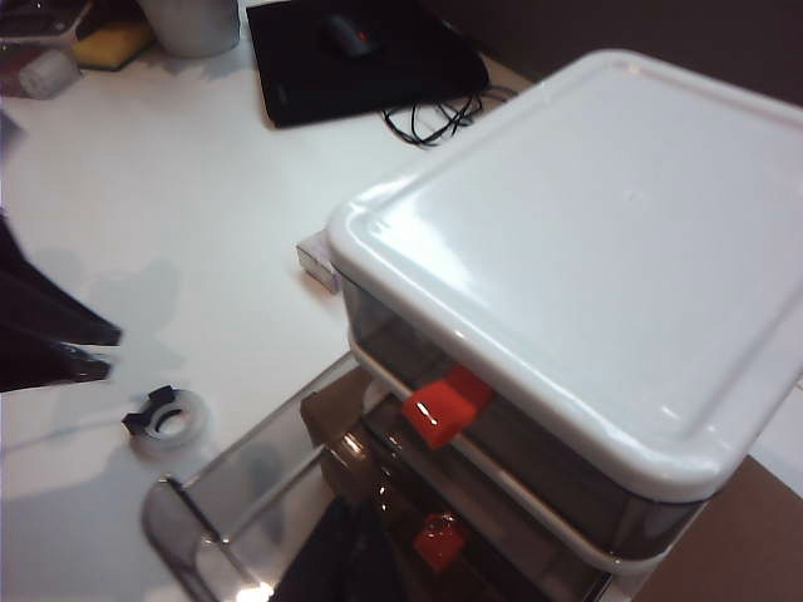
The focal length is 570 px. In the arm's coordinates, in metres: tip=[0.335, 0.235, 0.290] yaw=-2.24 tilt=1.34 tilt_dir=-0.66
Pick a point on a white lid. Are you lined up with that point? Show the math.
White lid: pixel (595, 250)
Spot straight below the gripper: below the image
Offset right in the image ≈ 0.062 m
Offset up in the image ≈ 0.090 m
Image right, in the arm's axes = (cos(yaw), sin(yaw)) = (cos(-2.24), sin(-2.24)) = (-0.620, -0.784)
Image up, in the arm's axes = (-sin(yaw), cos(yaw)) = (0.784, -0.620)
Move = offset right · image right + offset up · image up = 0.062 · (-0.620, -0.784) + 0.090 · (0.784, -0.620) = (0.032, -0.104) m
Goal = tip + move = (0.335, 0.235) + (0.032, -0.104) = (0.367, 0.131) m
Length of the move = √(0.032² + (-0.104)²) = 0.109 m
Lined up (within 0.02 m)? 0.109 ≥ 0.02, so no
